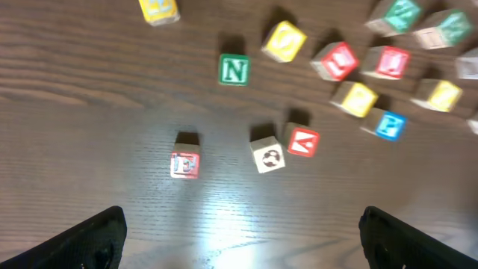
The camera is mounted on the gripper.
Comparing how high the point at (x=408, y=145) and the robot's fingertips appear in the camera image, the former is higher.
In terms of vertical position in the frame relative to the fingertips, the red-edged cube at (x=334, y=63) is further up.
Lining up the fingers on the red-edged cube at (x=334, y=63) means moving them 98 mm to the right and 28 mm up.
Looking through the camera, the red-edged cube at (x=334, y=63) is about 253 mm away.
